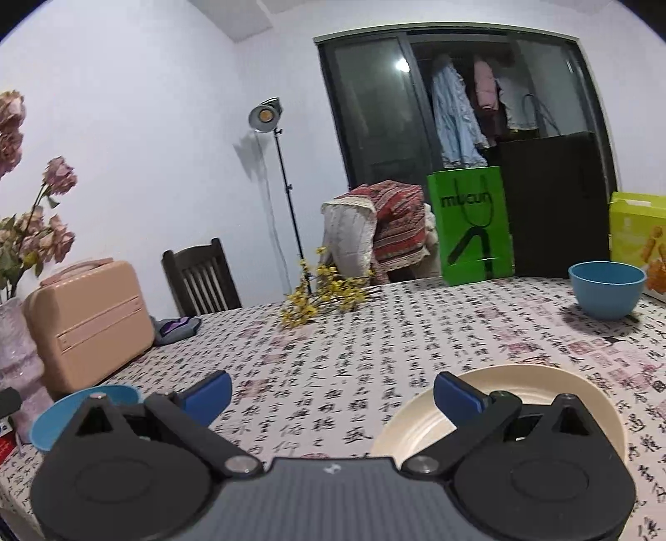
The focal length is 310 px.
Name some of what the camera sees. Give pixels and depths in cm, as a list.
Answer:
- cream plate (541, 374): 23.2 cm

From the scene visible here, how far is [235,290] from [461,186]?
1103mm

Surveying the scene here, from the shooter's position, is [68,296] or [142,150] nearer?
[68,296]

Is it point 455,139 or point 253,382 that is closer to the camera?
point 253,382

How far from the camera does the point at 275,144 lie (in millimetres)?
1872

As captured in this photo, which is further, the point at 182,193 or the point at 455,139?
the point at 455,139

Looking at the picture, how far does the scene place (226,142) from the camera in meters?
1.622

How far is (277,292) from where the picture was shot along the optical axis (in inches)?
83.35

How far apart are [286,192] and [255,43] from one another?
1.365 metres

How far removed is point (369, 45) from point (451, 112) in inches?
38.50

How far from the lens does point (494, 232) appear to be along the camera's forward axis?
0.659 metres

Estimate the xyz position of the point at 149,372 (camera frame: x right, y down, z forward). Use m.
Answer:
(-0.386, 0.151, 0.556)

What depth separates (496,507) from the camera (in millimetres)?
40

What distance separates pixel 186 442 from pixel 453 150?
9.648 feet

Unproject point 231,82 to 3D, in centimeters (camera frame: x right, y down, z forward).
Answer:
(-71.7, -152.3, 168.7)

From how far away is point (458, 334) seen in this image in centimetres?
46.3

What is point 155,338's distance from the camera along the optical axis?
2.331 ft

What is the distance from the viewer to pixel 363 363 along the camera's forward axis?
0.446 metres
